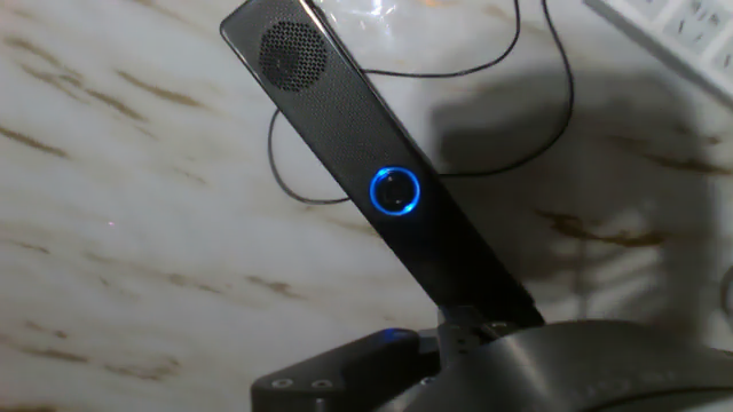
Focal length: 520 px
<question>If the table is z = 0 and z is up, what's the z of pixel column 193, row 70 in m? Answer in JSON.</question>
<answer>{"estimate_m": 0.000}</answer>
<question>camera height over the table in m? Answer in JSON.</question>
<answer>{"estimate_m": 0.411}</answer>
